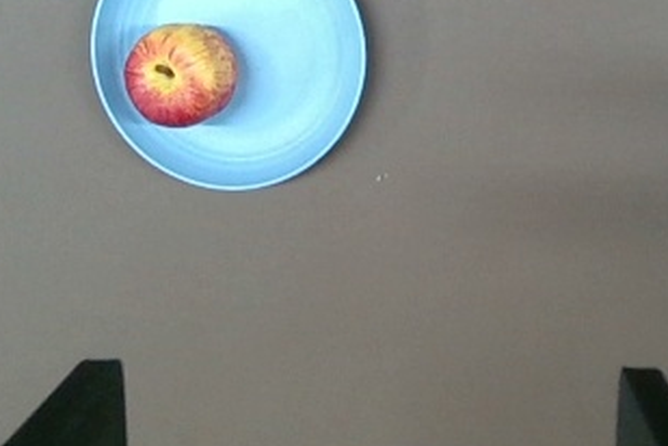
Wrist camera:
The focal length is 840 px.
Estimate the width of the apple: is it above 1.3 inches?
a. No b. Yes
b.
Keeping the camera still, which direction would the apple have to move to be centred left-to-right in the image? Select left or right.
a. left b. right
b.
